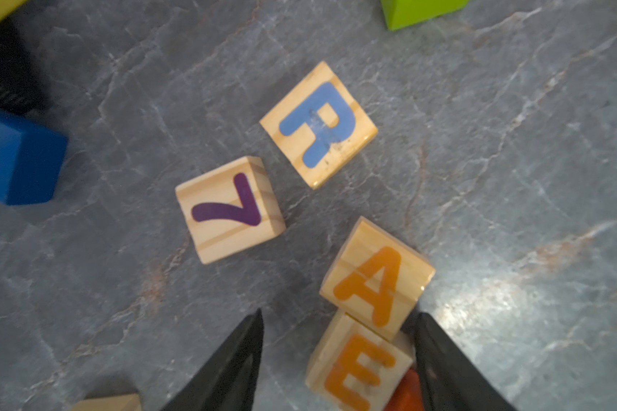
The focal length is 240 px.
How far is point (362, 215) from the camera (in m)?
0.10
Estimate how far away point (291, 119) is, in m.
0.08
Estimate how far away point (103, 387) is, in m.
0.11
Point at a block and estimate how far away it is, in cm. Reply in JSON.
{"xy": [320, 128], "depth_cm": 8.3}
